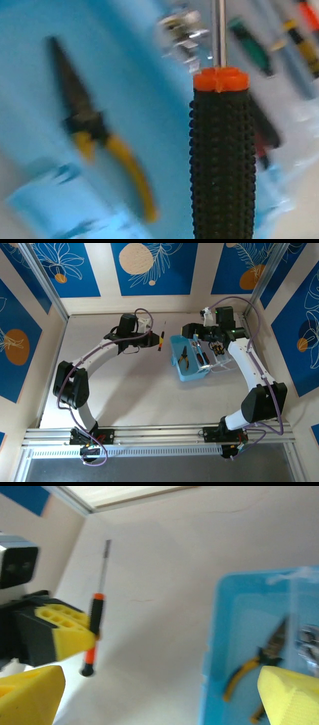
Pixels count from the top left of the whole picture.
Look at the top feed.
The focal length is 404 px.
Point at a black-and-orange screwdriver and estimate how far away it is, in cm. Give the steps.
Location: (221, 177)
Opposite edges: (194, 89), (247, 89)
Span in pixels = 247 - 194 = 53 px
Physical span ≈ 1.1 cm
Depth = focal length · physical span / span in pixels = 404 · 1.1 / 53 = 8.4 cm
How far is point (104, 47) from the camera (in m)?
0.344
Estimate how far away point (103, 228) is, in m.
0.243
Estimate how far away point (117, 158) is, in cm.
31.7
